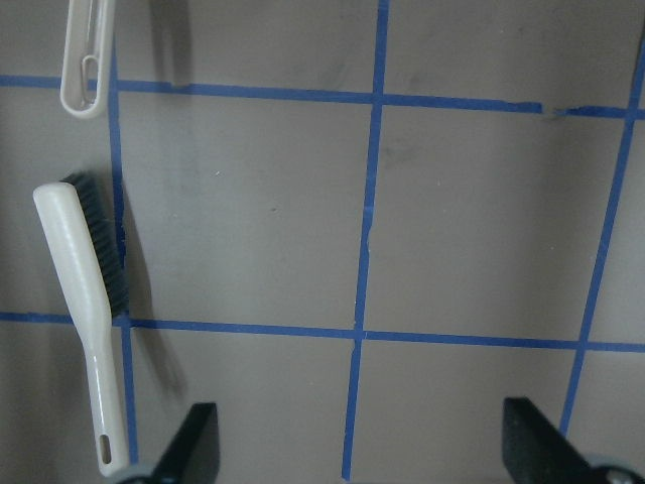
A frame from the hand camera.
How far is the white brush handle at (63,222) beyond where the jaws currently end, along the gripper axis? around 25 cm
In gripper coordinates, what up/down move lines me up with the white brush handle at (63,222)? 5 cm up
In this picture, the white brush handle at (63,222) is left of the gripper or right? left
